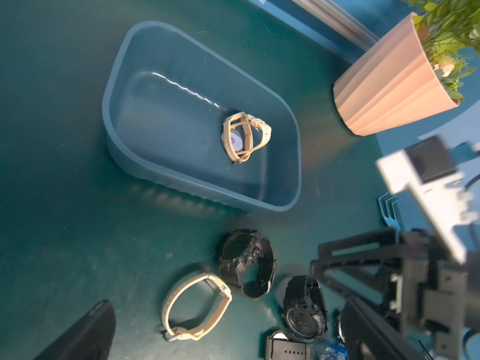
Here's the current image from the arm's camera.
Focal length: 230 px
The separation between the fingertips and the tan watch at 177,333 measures 167 mm.
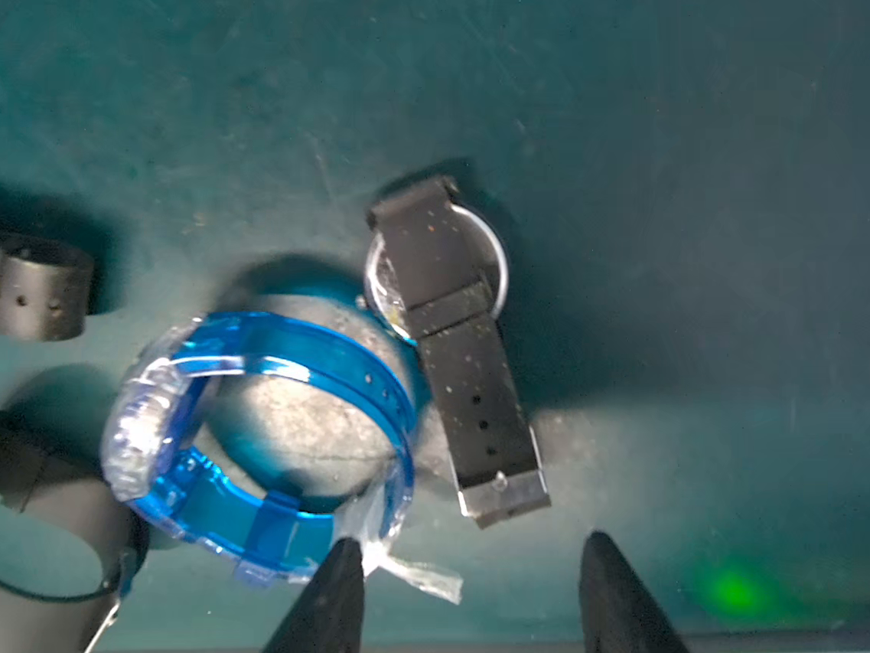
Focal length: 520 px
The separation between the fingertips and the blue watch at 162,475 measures 89 mm.
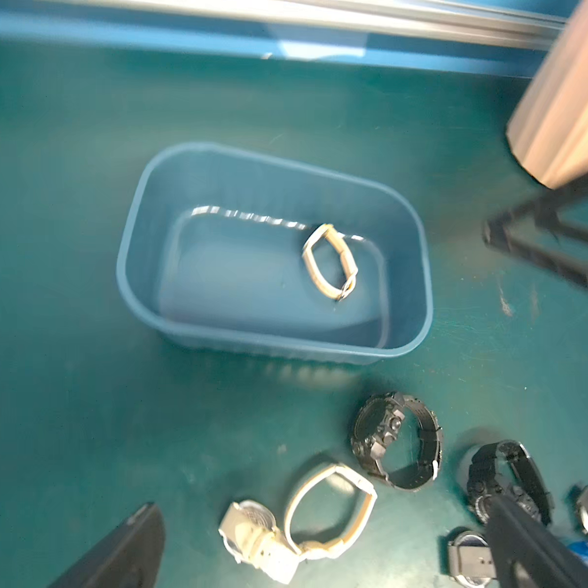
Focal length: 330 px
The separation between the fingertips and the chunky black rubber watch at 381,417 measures 170 mm.
